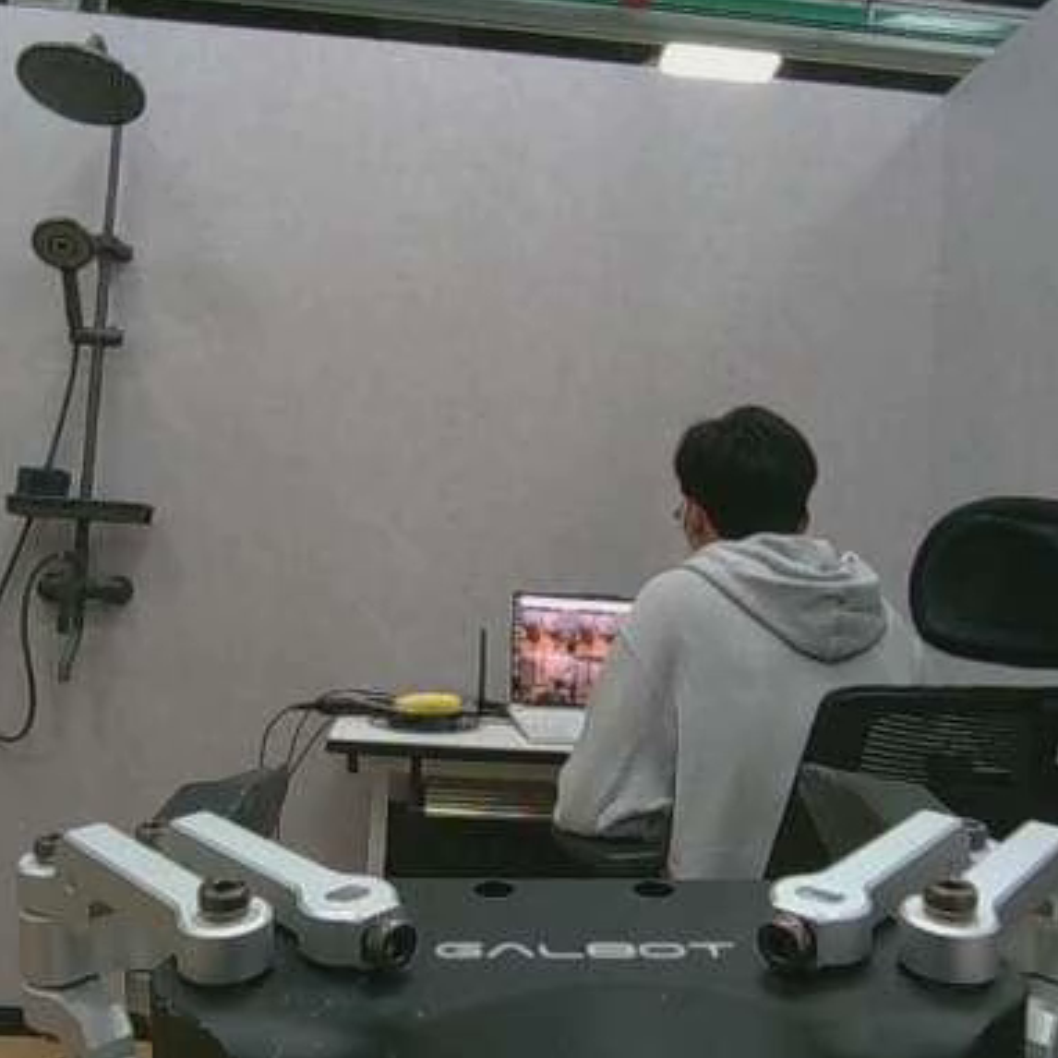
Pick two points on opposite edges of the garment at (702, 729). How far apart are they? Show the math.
Physical size: about 43.8 cm
Edges: (620, 832), (845, 554)
Size in the image = sqrt((845 - 620)^2 + (832 - 554)^2) = 358 px
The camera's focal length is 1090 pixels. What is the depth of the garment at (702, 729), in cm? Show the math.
Distance from the camera = focal length * physical size / size in the image = 1090 * 43.8 / 358 = 133.4 cm
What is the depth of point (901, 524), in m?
2.29
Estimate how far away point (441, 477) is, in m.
2.25
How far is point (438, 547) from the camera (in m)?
2.25
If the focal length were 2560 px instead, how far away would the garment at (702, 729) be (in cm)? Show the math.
Distance from the camera = focal length * physical size / size in the image = 2560 * 43.8 / 358 = 313.2 cm
